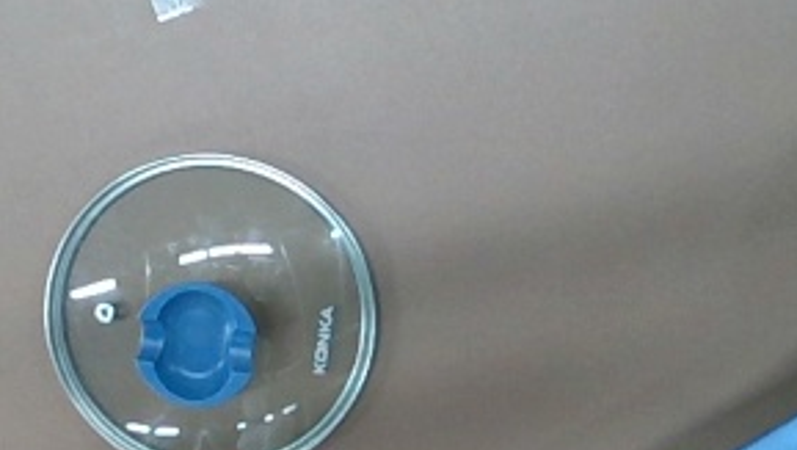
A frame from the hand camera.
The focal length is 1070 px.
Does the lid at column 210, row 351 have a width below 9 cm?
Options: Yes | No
No
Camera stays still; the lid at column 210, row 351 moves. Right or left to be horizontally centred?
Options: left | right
right
